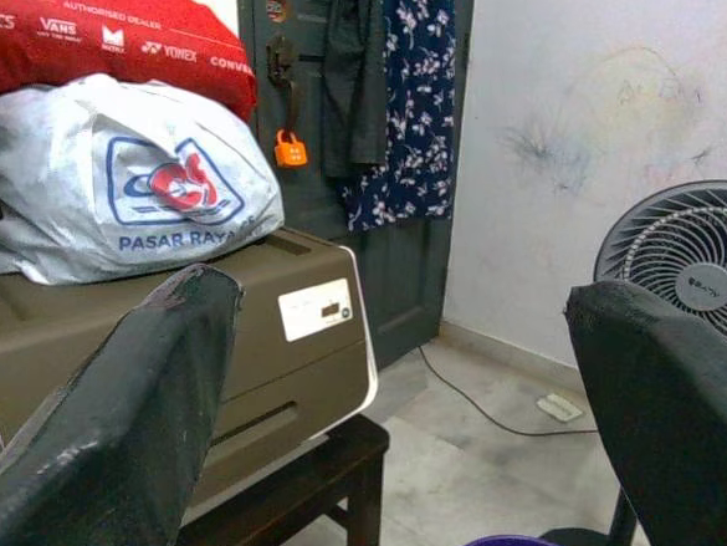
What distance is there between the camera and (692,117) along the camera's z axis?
3.993ft

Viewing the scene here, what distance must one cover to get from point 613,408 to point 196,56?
676 mm

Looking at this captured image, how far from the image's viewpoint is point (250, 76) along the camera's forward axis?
0.696 meters

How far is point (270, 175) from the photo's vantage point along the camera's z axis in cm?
67.8

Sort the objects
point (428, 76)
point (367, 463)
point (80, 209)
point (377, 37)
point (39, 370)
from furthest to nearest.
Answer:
point (428, 76)
point (377, 37)
point (367, 463)
point (80, 209)
point (39, 370)

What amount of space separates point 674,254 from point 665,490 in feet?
2.259

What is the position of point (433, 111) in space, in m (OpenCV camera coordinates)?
(0.188, -0.435, 1.361)

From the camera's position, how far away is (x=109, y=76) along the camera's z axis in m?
0.599

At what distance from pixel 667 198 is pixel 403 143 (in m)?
0.782

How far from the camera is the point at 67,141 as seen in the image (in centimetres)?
51.5

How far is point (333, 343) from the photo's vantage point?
1.938ft

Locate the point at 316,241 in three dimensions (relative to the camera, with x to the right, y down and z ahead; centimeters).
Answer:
(-6.0, -4.0, 65.2)

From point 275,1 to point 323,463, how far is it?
0.857 meters

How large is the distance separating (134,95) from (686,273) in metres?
0.700

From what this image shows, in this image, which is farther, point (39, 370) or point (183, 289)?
point (39, 370)

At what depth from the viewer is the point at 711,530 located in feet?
0.208

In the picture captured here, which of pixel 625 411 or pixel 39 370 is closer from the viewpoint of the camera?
pixel 625 411

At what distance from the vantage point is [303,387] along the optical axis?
0.562 m

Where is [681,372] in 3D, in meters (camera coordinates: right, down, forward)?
(0.042, 0.013, 0.067)

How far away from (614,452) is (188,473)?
0.228 ft

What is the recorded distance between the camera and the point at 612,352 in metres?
0.084

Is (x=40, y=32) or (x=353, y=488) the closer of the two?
(x=40, y=32)

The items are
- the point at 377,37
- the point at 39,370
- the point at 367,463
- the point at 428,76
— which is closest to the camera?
the point at 39,370
